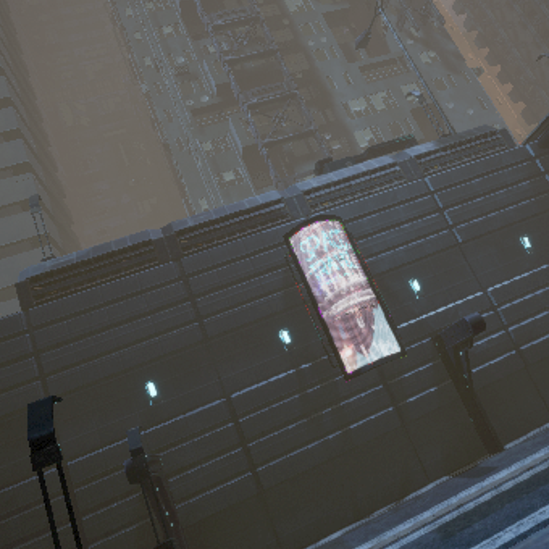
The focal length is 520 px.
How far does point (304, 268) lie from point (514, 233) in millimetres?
10256

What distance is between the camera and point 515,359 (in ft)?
69.7

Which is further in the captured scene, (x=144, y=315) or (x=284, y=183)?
(x=284, y=183)

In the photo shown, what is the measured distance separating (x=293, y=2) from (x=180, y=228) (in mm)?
32925

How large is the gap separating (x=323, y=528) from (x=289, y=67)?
119 ft

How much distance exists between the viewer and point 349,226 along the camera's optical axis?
22835 mm

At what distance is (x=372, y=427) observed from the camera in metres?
20.0

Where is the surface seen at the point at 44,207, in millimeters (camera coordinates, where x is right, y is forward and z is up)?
(-16843, 39578, 5044)

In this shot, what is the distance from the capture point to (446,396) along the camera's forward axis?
2058 cm

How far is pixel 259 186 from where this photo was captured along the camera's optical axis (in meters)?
41.2

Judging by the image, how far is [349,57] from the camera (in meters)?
46.0

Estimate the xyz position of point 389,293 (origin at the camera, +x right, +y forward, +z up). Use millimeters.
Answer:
(5078, 22134, -779)

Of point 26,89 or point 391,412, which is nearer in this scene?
point 391,412

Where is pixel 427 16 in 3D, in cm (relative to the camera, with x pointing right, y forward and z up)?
(1343, 4333, 2255)

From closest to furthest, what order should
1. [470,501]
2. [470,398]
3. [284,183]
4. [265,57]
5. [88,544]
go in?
[470,501] → [88,544] → [470,398] → [284,183] → [265,57]

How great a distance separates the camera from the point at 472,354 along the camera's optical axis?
69.6ft

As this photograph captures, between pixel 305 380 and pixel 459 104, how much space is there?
109 feet

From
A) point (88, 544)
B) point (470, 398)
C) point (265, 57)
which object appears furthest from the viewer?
point (265, 57)

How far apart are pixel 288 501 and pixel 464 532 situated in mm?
8261

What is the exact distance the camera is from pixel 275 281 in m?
21.8

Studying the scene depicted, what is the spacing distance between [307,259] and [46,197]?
87.4 ft

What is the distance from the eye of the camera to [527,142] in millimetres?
25397

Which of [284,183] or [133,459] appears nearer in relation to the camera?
[133,459]
